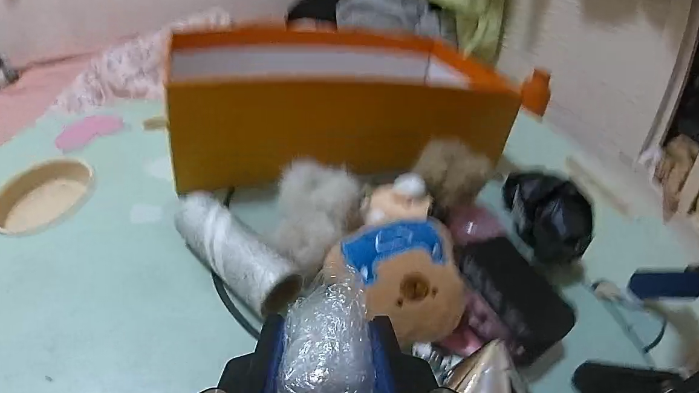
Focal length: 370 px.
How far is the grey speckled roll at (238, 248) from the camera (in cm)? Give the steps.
Physical size ≈ 2.3 cm
Endpoints: (216, 273), (253, 233)
Size in pixels = √((253 − 216)² + (273 − 233)²) = 54 px
Distance = focal length × physical size ÷ size in pixels = 370 × 2.3 ÷ 54 = 15.8 cm
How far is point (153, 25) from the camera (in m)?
1.124
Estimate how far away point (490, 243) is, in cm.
16.1
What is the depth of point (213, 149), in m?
0.187
